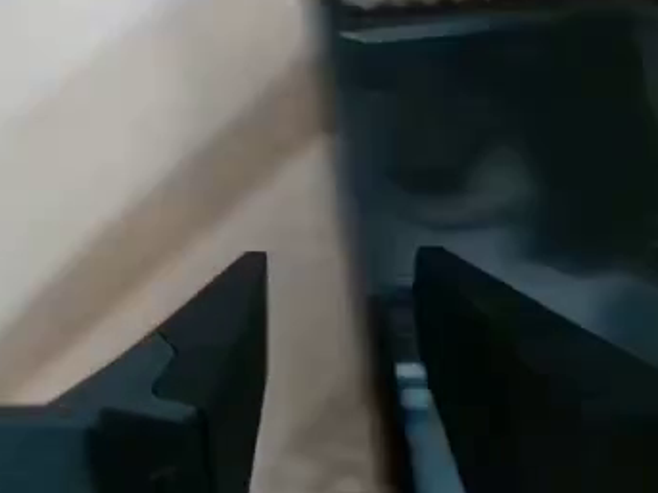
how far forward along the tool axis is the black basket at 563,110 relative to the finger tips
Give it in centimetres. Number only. 5.9
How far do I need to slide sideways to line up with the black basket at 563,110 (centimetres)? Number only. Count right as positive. 6.3
